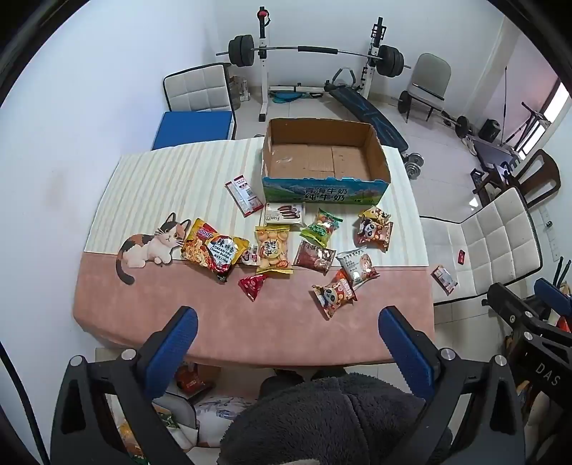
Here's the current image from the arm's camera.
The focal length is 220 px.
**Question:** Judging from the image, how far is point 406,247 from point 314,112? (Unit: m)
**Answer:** approx. 1.747 m

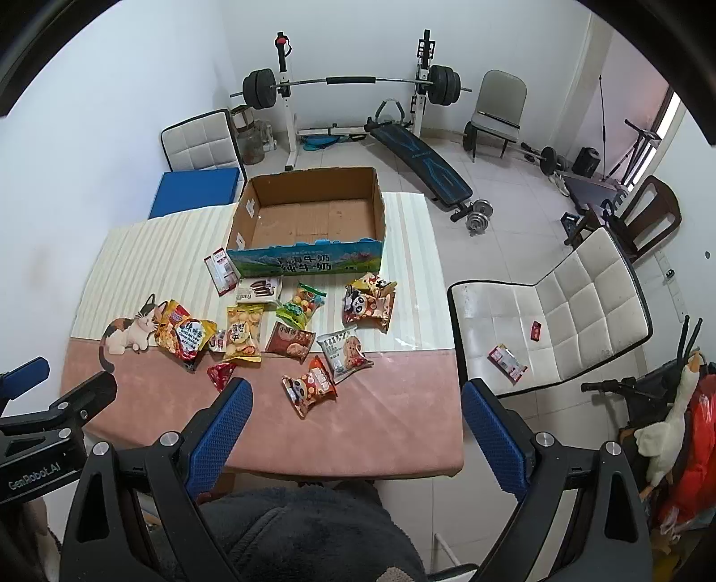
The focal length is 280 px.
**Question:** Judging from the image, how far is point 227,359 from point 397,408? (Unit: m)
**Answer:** approx. 0.343 m

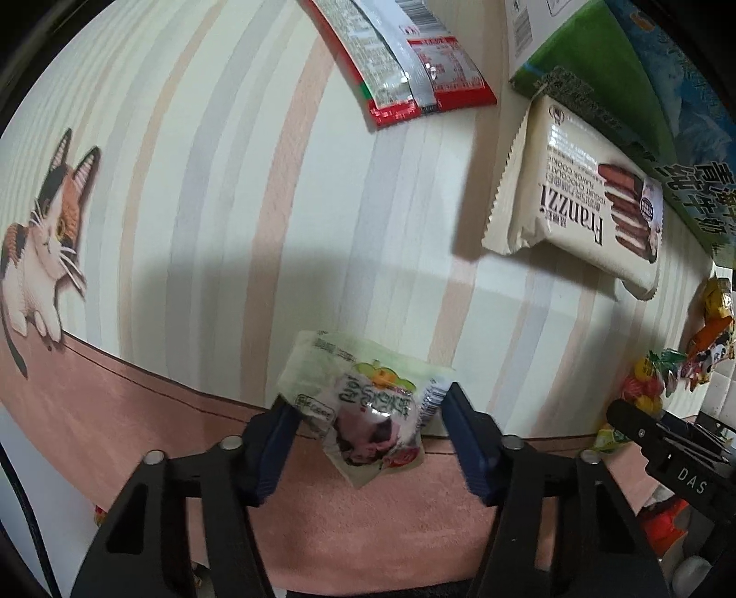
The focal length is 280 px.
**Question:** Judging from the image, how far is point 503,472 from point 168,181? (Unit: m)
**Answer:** approx. 0.178 m

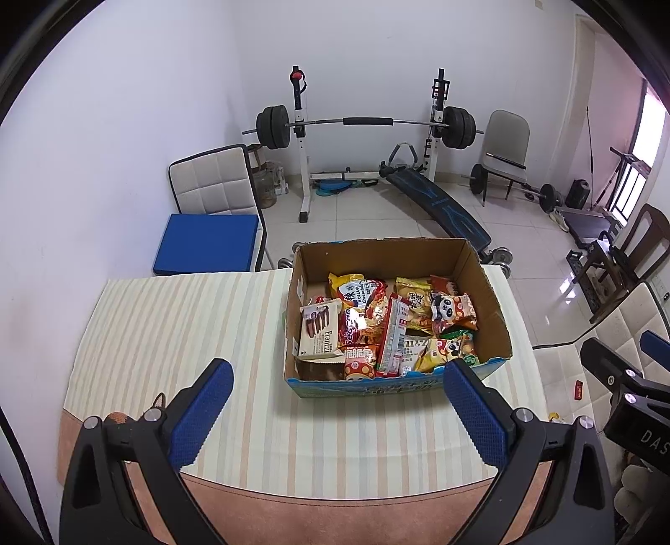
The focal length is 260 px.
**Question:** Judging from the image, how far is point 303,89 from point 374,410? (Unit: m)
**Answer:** approx. 1.723 m

